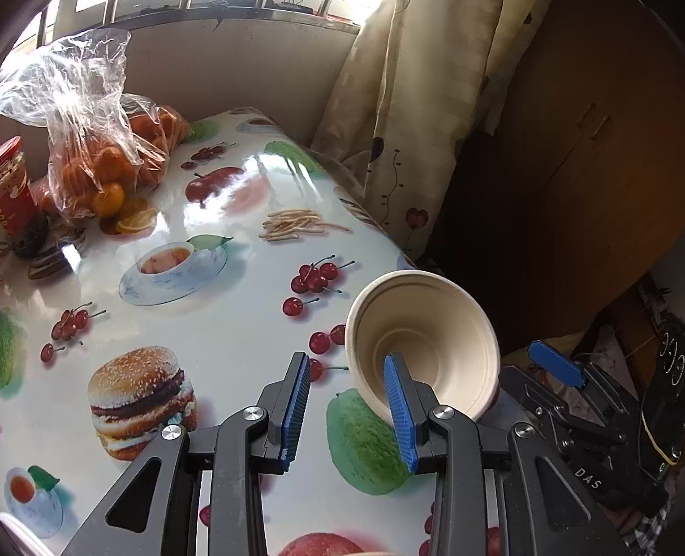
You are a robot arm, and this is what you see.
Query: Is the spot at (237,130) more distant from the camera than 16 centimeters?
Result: Yes.
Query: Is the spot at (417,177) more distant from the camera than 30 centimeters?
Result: Yes.
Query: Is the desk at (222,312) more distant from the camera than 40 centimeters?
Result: No.
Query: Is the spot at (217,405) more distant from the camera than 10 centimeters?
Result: Yes.
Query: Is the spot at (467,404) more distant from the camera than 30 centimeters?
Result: No.
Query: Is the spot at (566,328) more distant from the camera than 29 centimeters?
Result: Yes.
